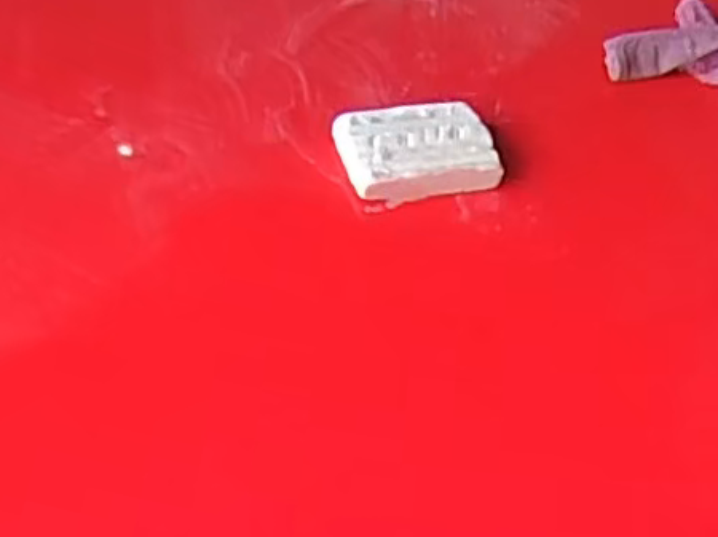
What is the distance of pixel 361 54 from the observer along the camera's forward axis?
19.84 inches

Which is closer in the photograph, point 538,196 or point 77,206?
point 77,206

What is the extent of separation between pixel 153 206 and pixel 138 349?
0.210 ft

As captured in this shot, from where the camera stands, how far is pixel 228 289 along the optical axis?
42.4cm

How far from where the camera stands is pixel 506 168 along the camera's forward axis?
45.8 cm

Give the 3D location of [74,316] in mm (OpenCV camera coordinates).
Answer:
(-114, 19, 400)

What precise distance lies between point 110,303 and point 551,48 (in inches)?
11.11

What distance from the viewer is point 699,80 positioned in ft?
1.750

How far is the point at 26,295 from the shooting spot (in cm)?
39.8

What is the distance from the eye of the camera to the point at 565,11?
55.7 centimetres

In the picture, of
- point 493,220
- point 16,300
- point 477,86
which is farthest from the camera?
point 477,86

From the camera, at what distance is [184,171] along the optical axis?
441 mm

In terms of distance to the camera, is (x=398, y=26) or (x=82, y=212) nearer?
(x=82, y=212)

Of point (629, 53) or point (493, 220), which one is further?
point (629, 53)

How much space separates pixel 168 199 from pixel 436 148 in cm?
12.3

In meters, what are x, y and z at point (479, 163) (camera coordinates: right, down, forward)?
(0.057, -0.049, 0.448)

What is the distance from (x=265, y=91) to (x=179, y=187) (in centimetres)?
7.8

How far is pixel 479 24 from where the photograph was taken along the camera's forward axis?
54.0 cm

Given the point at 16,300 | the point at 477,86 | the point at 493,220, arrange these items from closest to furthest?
1. the point at 16,300
2. the point at 493,220
3. the point at 477,86

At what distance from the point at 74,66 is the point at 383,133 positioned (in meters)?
0.155

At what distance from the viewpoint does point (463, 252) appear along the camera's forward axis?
1.449 feet

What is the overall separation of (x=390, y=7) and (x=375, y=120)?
4.30 inches

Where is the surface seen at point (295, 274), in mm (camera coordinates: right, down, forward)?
(-28, 3, 435)
